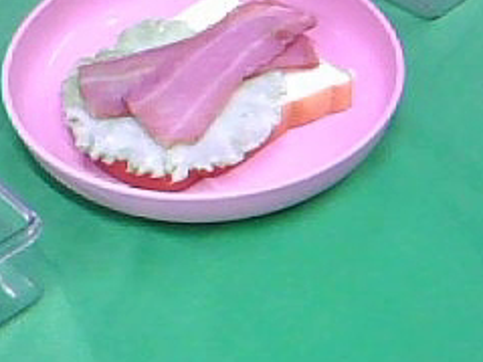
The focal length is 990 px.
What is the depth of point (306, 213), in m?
0.496
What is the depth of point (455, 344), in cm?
44.5
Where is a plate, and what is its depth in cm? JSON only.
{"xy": [89, 11], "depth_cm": 57.4}
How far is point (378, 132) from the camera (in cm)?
49.3
